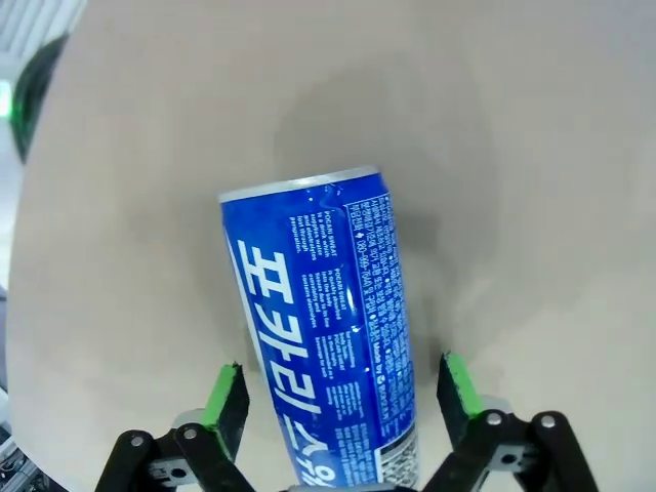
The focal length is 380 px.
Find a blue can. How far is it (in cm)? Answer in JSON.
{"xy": [323, 309], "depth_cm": 9.8}
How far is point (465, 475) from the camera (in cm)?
7.6
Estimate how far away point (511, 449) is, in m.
0.09
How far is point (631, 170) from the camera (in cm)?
13.0
